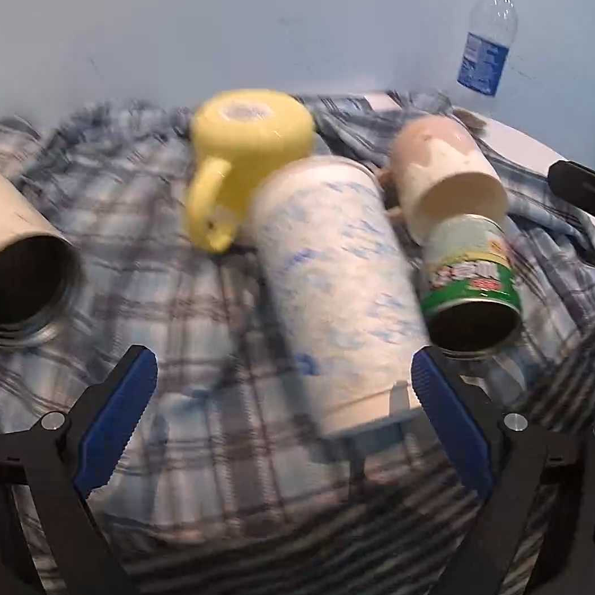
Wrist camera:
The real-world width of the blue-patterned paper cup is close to 69 mm.
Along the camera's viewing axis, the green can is 158 mm out.
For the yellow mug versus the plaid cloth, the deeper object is the yellow mug.
